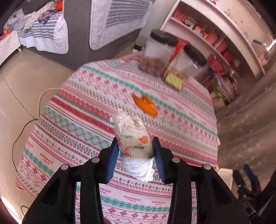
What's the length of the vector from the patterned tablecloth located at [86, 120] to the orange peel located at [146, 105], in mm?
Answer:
159mm
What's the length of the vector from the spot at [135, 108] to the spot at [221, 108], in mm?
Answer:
983mm
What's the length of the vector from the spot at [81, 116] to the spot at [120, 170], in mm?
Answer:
153mm
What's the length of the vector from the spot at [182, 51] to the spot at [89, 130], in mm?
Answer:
346mm
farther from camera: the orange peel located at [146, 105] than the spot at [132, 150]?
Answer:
yes
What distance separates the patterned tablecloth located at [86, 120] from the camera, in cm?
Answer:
22.9cm
